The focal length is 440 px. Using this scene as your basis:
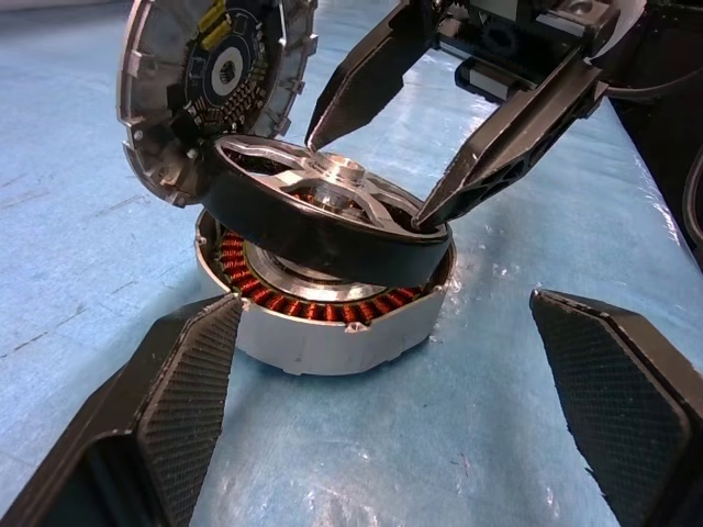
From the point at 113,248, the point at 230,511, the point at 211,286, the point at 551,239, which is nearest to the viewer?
the point at 230,511

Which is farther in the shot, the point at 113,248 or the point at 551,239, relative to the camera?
the point at 551,239

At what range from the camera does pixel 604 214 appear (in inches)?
10.74

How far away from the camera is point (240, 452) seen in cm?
12.2

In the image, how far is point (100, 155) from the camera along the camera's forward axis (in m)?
0.25

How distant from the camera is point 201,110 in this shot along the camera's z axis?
124 millimetres

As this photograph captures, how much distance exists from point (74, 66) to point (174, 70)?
1.154 feet

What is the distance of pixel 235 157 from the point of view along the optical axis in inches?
4.88

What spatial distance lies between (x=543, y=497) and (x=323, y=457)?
6.3 cm

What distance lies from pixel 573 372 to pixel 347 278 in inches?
2.24

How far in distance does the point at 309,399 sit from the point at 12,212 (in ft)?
0.55

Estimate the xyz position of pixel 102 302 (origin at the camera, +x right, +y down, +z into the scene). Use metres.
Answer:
(-0.093, 0.013, 0.160)

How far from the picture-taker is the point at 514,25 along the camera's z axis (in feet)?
0.49

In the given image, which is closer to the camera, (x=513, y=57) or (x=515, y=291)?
(x=513, y=57)

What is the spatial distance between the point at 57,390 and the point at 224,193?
81mm

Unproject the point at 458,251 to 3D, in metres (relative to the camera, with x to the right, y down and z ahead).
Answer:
(0.053, -0.008, 0.217)

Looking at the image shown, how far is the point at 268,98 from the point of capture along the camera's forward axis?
150mm

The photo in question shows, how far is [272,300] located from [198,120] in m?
0.06

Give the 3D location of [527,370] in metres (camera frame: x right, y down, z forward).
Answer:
(0.065, 0.038, 0.159)

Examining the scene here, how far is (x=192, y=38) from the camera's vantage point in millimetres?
106

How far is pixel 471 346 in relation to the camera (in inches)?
6.52

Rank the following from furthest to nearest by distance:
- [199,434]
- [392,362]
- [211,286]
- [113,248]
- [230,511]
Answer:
[113,248] → [392,362] → [211,286] → [230,511] → [199,434]

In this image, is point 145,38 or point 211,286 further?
point 211,286
